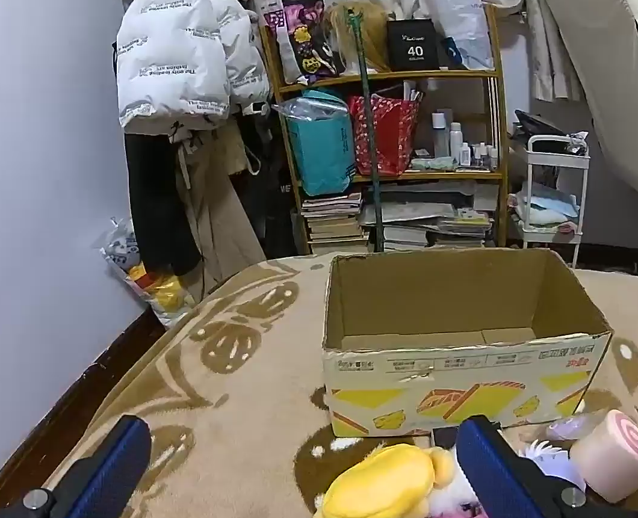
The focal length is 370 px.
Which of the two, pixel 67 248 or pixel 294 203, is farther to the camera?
pixel 294 203

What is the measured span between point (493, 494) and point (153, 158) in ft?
3.72

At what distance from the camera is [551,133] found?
83.0 centimetres

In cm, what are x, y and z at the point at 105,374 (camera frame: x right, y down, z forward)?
(-74.3, 38.0, 109.2)

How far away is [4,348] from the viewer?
75.1 cm

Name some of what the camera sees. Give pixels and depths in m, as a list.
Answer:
- yellow plush [380,488]: 0.210 m
- open cardboard box [460,354]: 0.245 m
- bed [218,400]: 0.381 m

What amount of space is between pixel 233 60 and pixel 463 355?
97.3 cm

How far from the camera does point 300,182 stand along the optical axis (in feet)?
3.93

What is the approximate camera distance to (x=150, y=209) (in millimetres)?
1031

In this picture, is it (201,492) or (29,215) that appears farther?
(29,215)

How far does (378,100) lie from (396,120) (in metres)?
0.08

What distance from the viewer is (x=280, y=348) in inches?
17.68

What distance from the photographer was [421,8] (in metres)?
0.97

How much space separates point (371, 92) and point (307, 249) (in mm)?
579

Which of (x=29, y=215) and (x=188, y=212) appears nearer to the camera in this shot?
(x=29, y=215)

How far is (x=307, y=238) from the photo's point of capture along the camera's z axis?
4.187 feet

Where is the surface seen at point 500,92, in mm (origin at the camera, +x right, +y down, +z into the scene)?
(526, -504, 918)

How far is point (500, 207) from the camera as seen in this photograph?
110.7 centimetres
